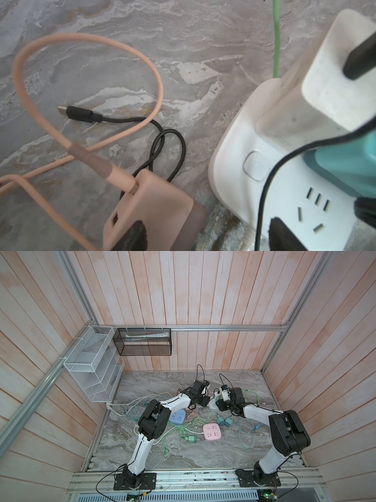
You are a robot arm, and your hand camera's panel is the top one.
fingertip line-up move for the socket at (235, 181)	2cm to the right, 0cm up
the teal plug at (368, 169) side relative to gripper (left/right)	Right
Euclidean distance to the loose pink charger at (157, 211) from fingertips	3cm
